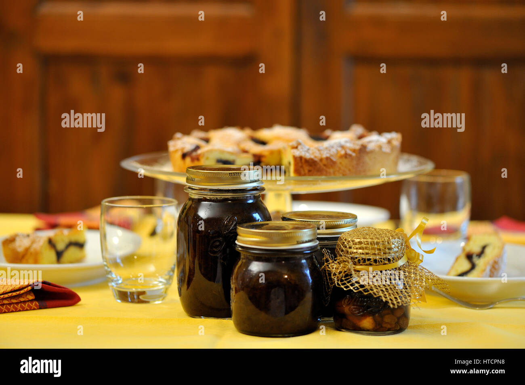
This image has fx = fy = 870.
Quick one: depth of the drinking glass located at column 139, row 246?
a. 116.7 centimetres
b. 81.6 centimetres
b.
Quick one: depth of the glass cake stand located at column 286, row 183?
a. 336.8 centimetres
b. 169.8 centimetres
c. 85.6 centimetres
c.
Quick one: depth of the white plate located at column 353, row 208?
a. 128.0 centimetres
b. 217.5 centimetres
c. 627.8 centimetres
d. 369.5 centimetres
a.
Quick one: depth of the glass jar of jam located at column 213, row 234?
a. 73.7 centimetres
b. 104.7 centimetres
a.
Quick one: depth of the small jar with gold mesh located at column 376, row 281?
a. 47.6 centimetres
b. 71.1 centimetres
b.
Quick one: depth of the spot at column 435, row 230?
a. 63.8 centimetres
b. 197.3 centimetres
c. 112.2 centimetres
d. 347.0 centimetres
c.
